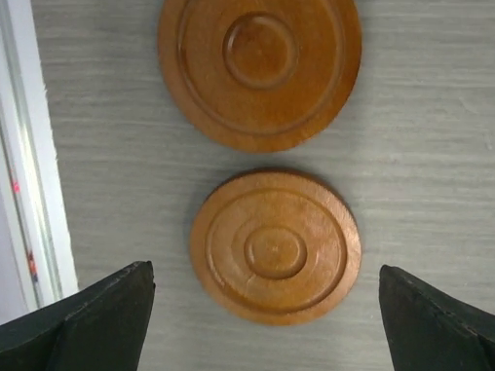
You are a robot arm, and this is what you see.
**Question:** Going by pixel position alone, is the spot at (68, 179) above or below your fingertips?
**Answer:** The spot at (68, 179) appears above the fingertips in the 2D image.

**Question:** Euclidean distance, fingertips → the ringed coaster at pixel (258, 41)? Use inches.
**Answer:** Distance is 5.4 in.

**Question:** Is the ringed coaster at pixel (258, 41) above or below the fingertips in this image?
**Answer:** The ringed coaster at pixel (258, 41) appears above the fingertips in the image.

